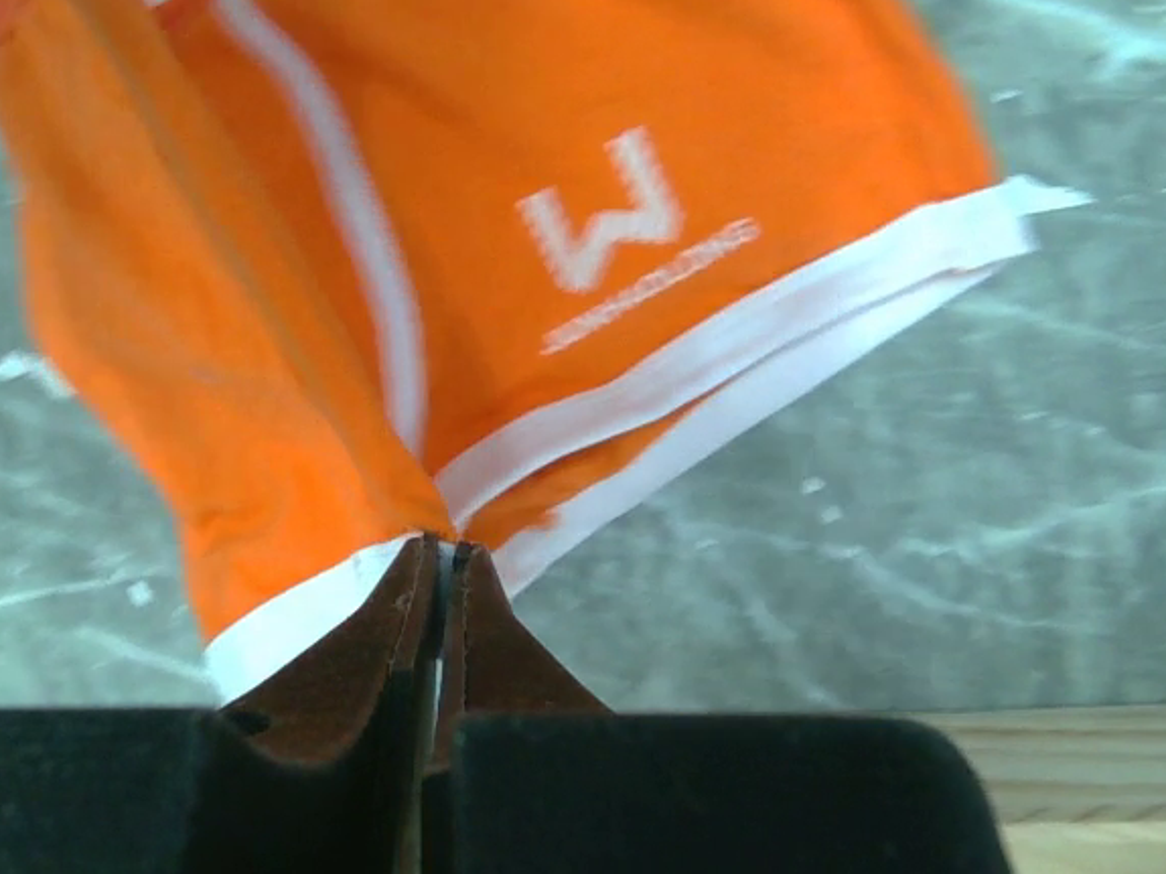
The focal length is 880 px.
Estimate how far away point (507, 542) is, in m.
0.266
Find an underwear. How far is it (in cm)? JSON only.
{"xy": [473, 224], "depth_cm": 23.8}
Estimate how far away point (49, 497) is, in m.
0.305
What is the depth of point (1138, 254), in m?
0.221
